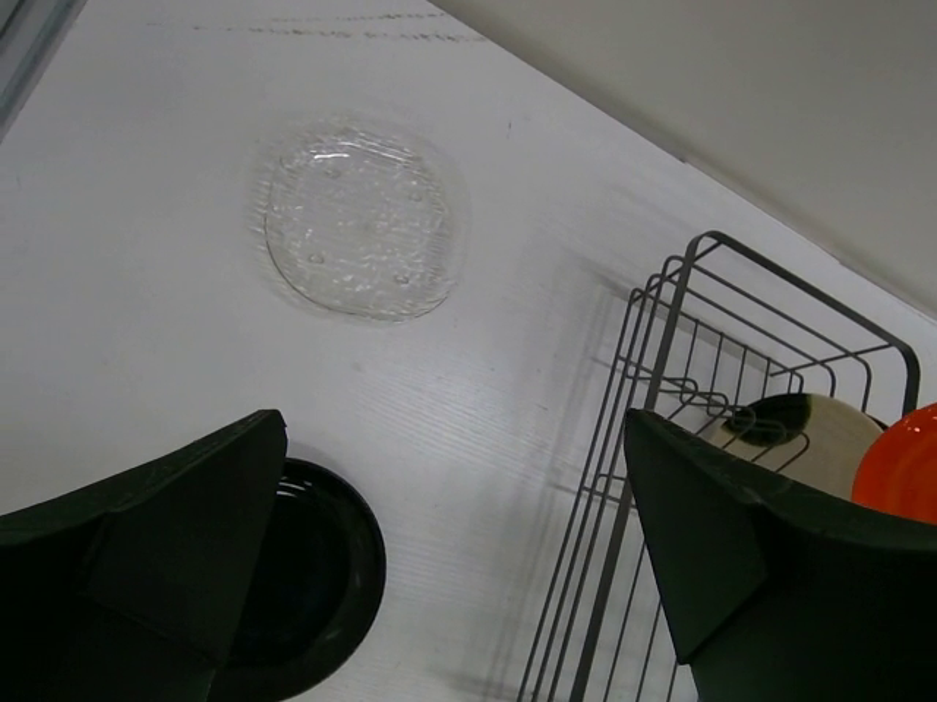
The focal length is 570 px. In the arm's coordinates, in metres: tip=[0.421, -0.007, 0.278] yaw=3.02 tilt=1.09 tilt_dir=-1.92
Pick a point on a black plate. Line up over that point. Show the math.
Black plate: pixel (316, 585)
Spot straight below the gripper: (317, 439)
Gap right in the picture ≈ 0.001 m
Gap up in the picture ≈ -0.095 m
Picture right, in the arm's axes = (cos(yaw), sin(yaw)) = (cos(3.02), sin(3.02)) = (-0.993, 0.121)
Picture up, in the arm's axes = (-sin(yaw), cos(yaw)) = (-0.121, -0.993)
Move = gap right · picture right + gap up · picture up = 0.001 · (-0.993, 0.121) + (-0.095) · (-0.121, -0.993) = (0.011, 0.094) m
Goal = tip + move = (0.421, -0.007) + (0.011, 0.094) = (0.432, 0.087) m
Length of the move = √(0.011² + 0.094²) = 0.095 m
Lined up to begin with (within 0.02 m)? 0.095 ≥ 0.02, so no
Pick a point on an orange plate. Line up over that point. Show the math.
Orange plate: pixel (896, 476)
Spot straight below the gripper: (317, 439)
Gap right in the picture ≈ 0.343 m
Gap up in the picture ≈ -0.028 m
Picture right, in the arm's axes = (cos(yaw), sin(yaw)) = (cos(3.02), sin(3.02)) = (-0.993, 0.121)
Picture up, in the arm's axes = (-sin(yaw), cos(yaw)) = (-0.121, -0.993)
Move = gap right · picture right + gap up · picture up = 0.343 · (-0.993, 0.121) + (-0.028) · (-0.121, -0.993) = (-0.337, 0.069) m
Goal = tip + move = (0.421, -0.007) + (-0.337, 0.069) = (0.084, 0.062) m
Length of the move = √((-0.337)² + 0.069²) = 0.344 m
Lined up to begin with (within 0.02 m)? 0.344 ≥ 0.02, so no
